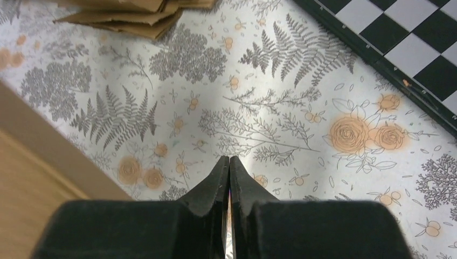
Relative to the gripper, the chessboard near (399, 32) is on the right.
